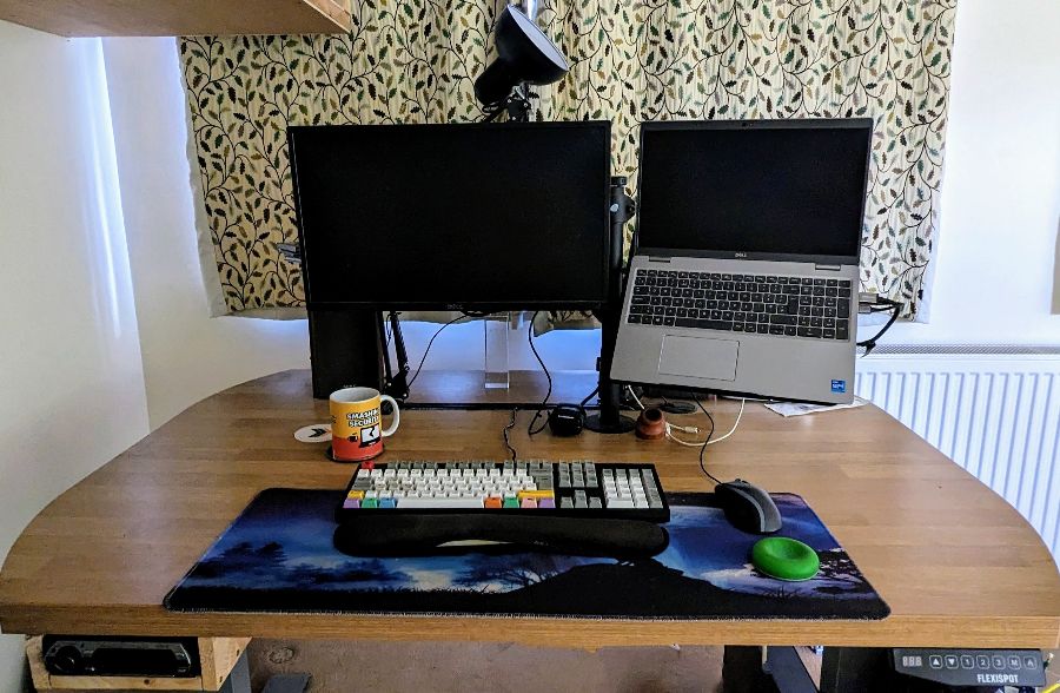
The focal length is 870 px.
the monitor stand at pixel column 611, row 319 end-to-end length = 0.45 m
length of the black monitor at pixel column 454, row 216 = 0.53 m
the mechanical keyboard at pixel column 504, row 507 distance from lens = 1.15 m
the desk mat depth from viewpoint = 1.02 m
physical length of the mechanical keyboard at pixel column 504, row 507 = 0.44 m
